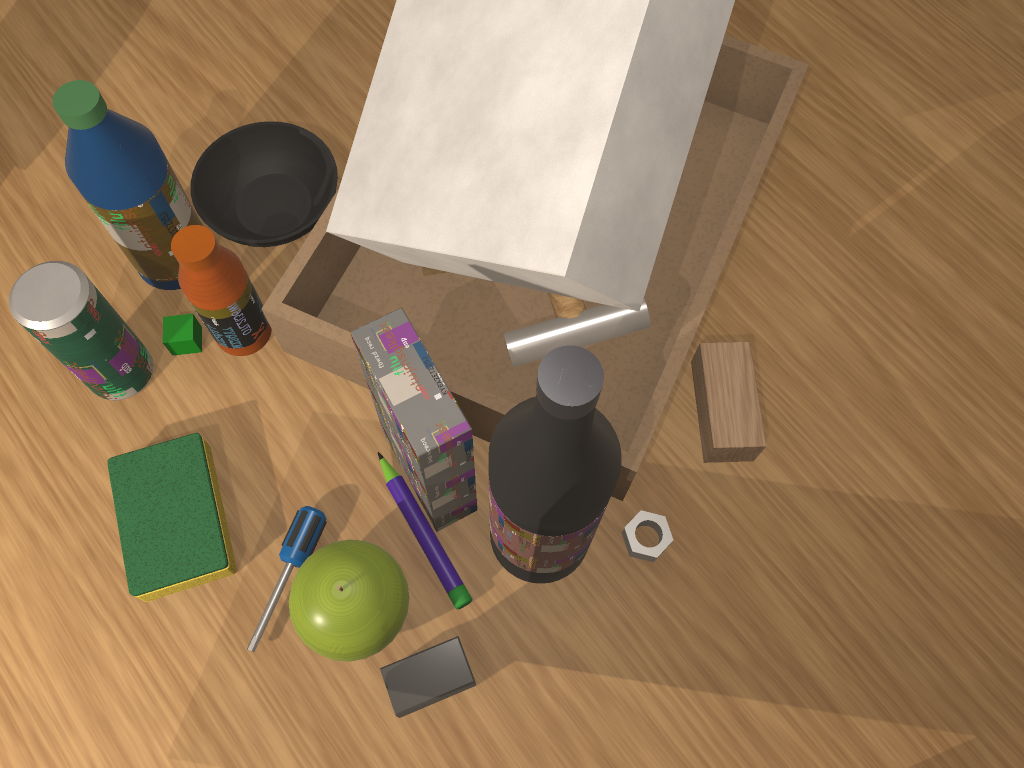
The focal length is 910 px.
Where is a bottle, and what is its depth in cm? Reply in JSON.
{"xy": [125, 181], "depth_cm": 63.2}
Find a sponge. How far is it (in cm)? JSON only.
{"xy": [170, 517], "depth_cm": 65.6}
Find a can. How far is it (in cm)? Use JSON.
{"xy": [81, 329], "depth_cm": 61.9}
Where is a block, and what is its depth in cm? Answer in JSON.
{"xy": [182, 334], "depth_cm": 72.0}
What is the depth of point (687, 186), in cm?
80.8
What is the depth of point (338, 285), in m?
0.763
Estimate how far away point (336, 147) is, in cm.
82.1
